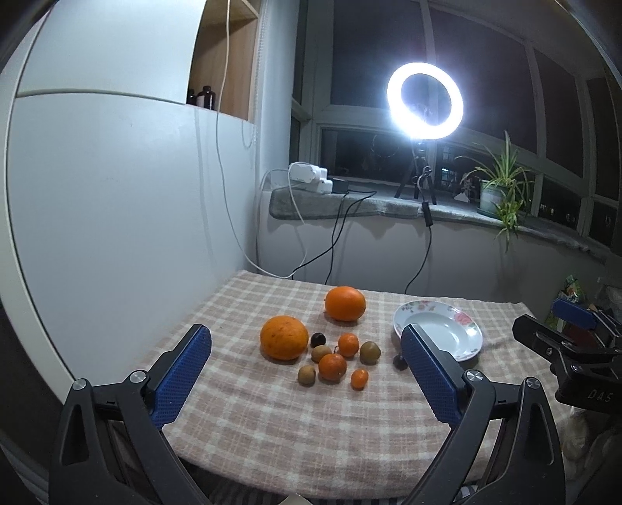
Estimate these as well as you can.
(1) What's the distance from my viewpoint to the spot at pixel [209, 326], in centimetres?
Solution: 39.2
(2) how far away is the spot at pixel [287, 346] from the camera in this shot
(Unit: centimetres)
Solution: 31.7
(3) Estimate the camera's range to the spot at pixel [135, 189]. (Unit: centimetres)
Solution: 26.4
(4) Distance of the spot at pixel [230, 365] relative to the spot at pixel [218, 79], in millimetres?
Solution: 762
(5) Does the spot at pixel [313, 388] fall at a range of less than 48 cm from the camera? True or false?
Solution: True
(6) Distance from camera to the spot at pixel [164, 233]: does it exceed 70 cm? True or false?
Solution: False
